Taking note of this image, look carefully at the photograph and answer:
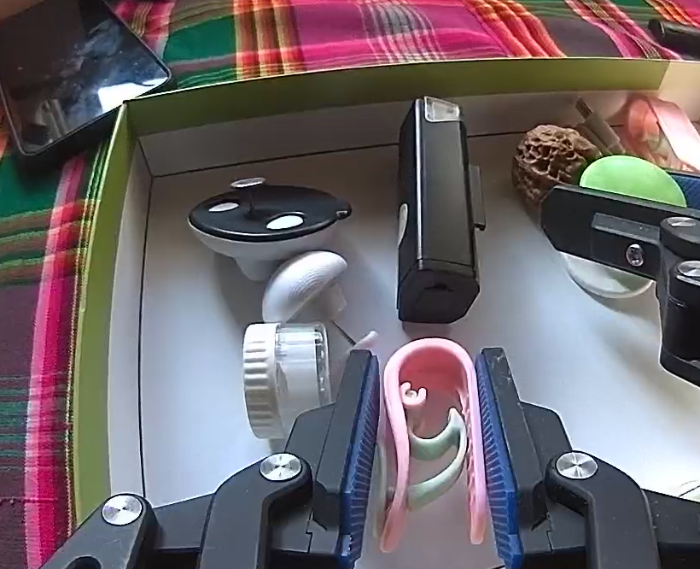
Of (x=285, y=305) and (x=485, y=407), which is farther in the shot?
(x=285, y=305)

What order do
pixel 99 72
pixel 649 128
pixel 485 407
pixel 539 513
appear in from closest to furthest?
pixel 539 513
pixel 485 407
pixel 649 128
pixel 99 72

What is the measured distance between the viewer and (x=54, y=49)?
22.1 centimetres

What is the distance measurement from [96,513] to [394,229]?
12.2 cm

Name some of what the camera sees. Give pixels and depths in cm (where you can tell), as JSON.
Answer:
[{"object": "small clear jar", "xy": [285, 378]}, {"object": "pink clip", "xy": [426, 420], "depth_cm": 12.3}, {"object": "black case", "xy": [436, 207], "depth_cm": 13.6}, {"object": "phone", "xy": [72, 70], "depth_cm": 20.9}, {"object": "white knob", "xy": [302, 279], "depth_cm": 12.7}, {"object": "black-topped disc", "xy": [268, 215], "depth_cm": 14.1}]

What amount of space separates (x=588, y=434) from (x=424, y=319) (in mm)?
56

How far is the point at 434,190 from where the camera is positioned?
139 mm

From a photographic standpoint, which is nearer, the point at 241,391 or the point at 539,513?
the point at 539,513

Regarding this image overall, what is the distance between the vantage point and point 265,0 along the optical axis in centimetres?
25.2

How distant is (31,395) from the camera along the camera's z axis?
13.6 centimetres

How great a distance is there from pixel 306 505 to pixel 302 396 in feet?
0.107

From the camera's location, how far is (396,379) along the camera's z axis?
4.59 inches

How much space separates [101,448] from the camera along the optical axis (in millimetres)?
103

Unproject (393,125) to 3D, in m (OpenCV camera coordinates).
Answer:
(0.015, -0.055, 0.176)

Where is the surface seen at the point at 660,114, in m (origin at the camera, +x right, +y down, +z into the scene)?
(0.116, -0.063, 0.166)

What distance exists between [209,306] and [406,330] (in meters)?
0.057

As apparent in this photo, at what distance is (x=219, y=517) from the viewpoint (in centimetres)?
7.3

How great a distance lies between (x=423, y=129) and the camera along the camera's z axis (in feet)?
0.494
